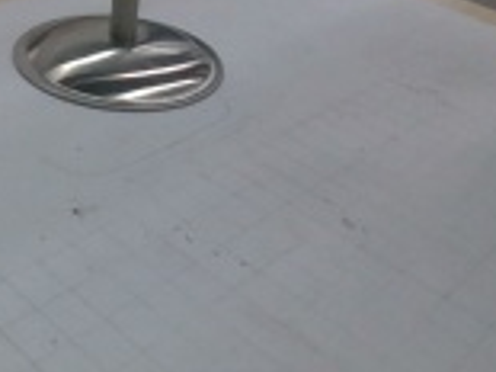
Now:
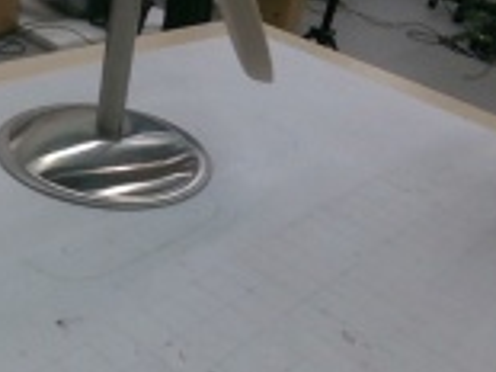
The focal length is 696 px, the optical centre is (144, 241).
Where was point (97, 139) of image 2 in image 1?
[112, 48]
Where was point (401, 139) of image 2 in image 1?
[416, 43]
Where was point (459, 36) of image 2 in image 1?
out of view
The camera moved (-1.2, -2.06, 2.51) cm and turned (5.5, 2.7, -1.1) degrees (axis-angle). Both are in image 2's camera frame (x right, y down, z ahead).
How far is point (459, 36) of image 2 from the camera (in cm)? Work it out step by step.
In image 1: out of view, so can't triangulate
Depth by eye ≈ 329.2 cm
